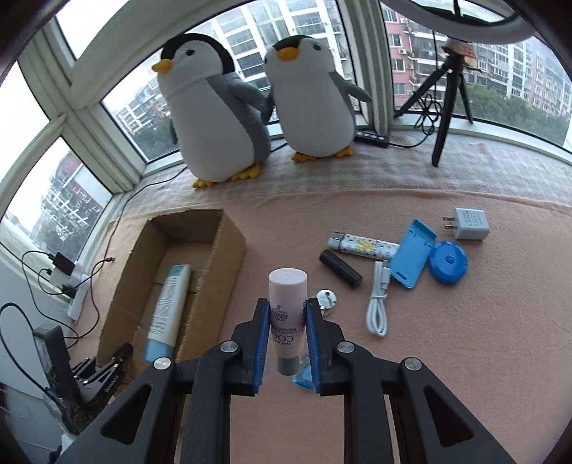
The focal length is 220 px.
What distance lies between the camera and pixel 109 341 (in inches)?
8.75

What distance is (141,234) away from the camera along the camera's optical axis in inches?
11.44

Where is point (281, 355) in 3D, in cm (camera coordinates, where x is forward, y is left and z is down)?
(11.9, 0.3, 6.3)

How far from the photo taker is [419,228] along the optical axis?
22.5 cm

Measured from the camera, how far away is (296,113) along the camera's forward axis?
288 millimetres

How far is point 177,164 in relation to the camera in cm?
52.3

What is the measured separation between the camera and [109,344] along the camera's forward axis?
22.1cm

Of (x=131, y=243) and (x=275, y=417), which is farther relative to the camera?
(x=131, y=243)

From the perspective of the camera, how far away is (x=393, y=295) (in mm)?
208

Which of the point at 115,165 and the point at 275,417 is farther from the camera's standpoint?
the point at 115,165

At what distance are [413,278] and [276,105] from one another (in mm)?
309

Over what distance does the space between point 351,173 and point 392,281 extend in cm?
18.2

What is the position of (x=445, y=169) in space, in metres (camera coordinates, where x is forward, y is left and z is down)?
(0.271, -0.254, -0.126)

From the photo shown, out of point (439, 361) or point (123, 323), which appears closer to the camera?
point (439, 361)

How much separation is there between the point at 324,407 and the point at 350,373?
15.2 cm

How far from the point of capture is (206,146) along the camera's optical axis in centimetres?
33.2

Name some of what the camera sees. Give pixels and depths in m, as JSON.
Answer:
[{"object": "box", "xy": [229, 250], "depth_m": 0.251}, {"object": "tripod", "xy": [447, 100], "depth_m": 0.204}, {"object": "small pink tube", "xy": [288, 300], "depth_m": 0.111}, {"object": "patterned lighter", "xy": [365, 246], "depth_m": 0.235}, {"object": "white tube", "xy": [168, 303], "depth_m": 0.243}]

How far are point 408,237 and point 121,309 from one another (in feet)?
1.30
